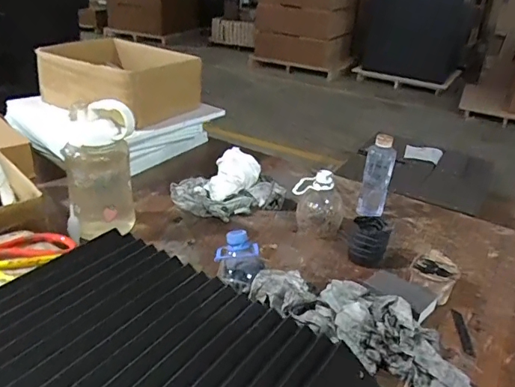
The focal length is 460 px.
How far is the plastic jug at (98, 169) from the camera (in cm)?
80.2
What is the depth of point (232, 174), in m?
0.975
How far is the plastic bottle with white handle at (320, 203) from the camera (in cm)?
91.7
